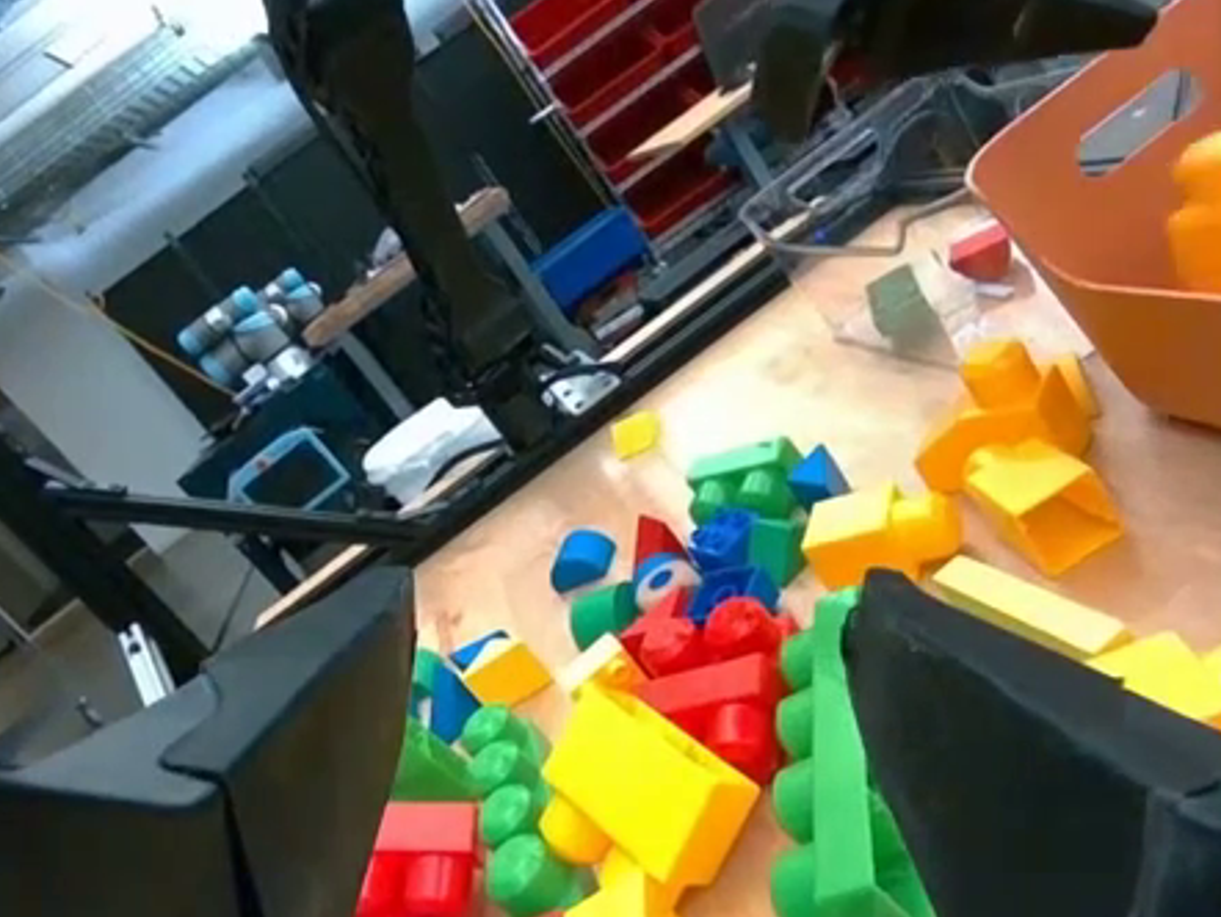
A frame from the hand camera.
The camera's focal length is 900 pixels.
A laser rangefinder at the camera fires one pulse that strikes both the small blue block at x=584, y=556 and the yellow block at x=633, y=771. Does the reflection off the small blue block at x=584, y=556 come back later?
Yes.
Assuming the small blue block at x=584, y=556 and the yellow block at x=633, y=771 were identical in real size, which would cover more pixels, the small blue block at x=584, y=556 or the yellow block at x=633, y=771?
The yellow block.
